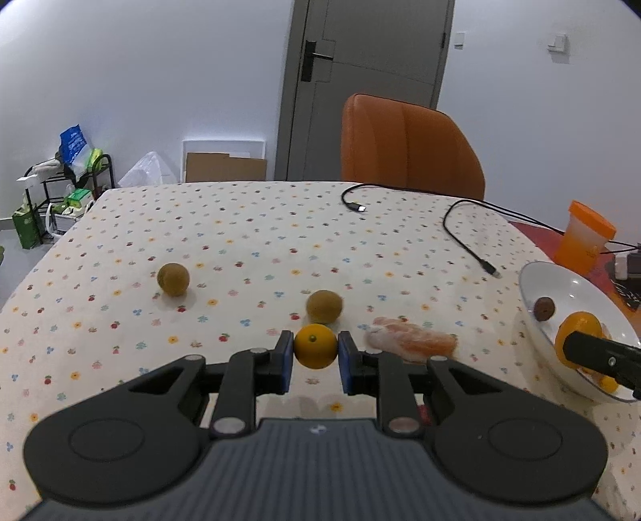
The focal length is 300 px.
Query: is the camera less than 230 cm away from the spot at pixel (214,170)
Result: yes
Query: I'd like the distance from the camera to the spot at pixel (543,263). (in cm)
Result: approx. 27.7 cm
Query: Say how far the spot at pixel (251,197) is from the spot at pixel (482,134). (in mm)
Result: approx. 1259 mm
